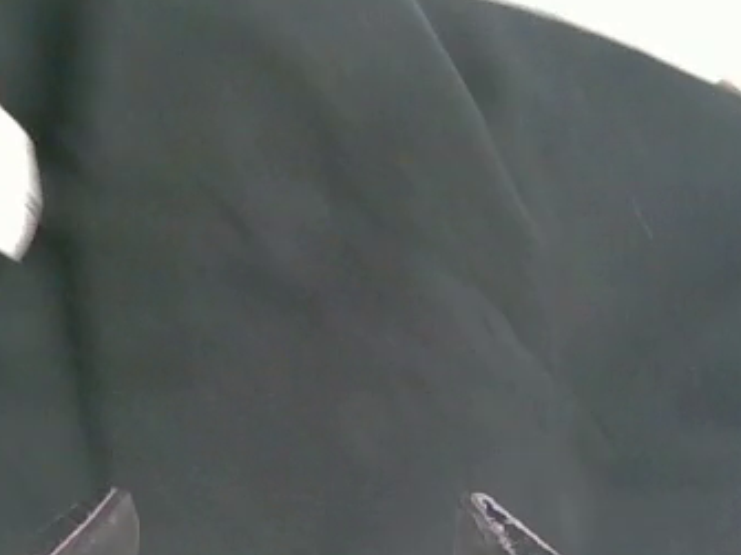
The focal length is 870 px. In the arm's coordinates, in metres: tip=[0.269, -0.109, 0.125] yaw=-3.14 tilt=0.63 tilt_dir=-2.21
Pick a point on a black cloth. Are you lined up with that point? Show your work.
Black cloth: at (392, 246)
Going straight down, the gripper lands at: (143, 324)
Error right in the picture ≈ 0.080 m
Error up in the picture ≈ 0.017 m
Picture right, in the arm's axes = (cos(yaw), sin(yaw)) = (cos(-3.14), sin(-3.14)) = (-1.000, -0.002)
Picture up, in the arm's axes = (-sin(yaw), cos(yaw)) = (0.002, -1.000)
Move = error right × picture right + error up × picture up = 0.080 × (-1.000, -0.002) + 0.017 × (0.002, -1.000) = (-0.080, -0.017) m
New position = tip + move = (0.269, -0.109) + (-0.080, -0.017) = (0.189, -0.126) m
Length of the move = √((-0.080)² + (-0.017)²) = 0.082 m
Lined up (within 0.02 m)? 0.082 ≥ 0.02, so no
